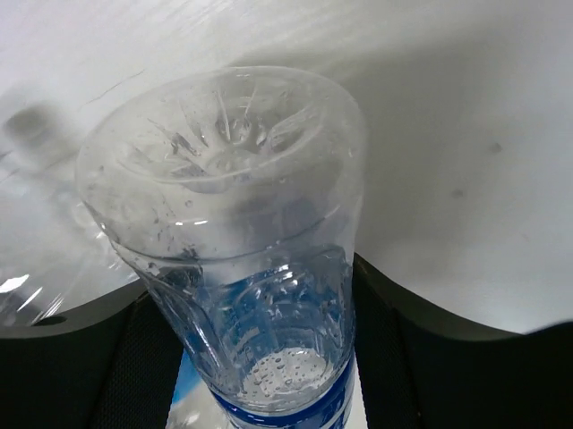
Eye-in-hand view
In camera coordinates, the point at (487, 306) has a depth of 18 centimetres.
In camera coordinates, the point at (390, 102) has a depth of 12 centimetres.
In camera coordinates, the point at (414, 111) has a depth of 12 centimetres.
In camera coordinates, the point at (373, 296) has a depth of 10 centimetres.
